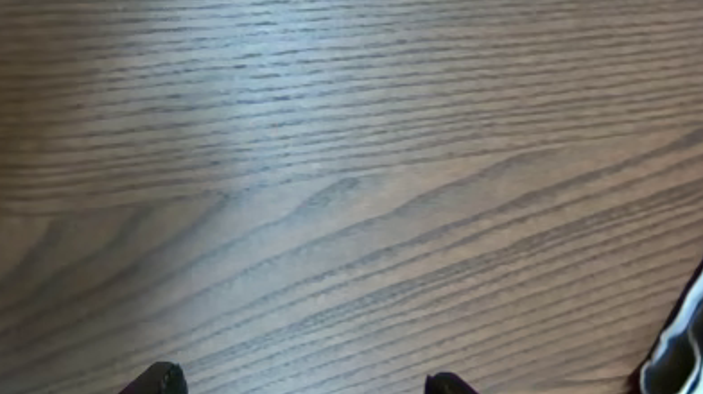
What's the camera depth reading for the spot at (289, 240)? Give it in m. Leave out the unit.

0.241

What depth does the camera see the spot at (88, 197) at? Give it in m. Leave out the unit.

0.212

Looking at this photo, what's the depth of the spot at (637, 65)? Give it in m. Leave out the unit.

0.275

